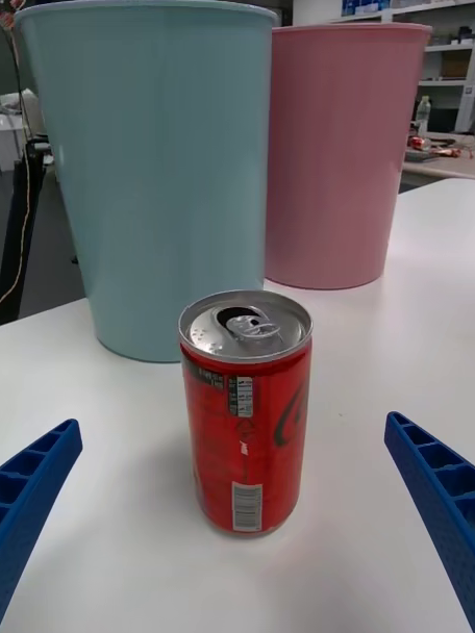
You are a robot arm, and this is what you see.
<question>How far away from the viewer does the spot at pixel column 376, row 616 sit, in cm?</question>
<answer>15.7 centimeters</answer>
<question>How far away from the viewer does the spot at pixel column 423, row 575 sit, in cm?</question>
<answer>16.9 centimeters</answer>
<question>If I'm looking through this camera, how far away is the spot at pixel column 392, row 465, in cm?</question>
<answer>21.9 centimeters</answer>
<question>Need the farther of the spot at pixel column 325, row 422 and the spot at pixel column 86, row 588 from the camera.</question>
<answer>The spot at pixel column 325, row 422</answer>
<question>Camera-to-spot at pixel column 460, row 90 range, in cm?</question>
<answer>597.2 centimeters</answer>
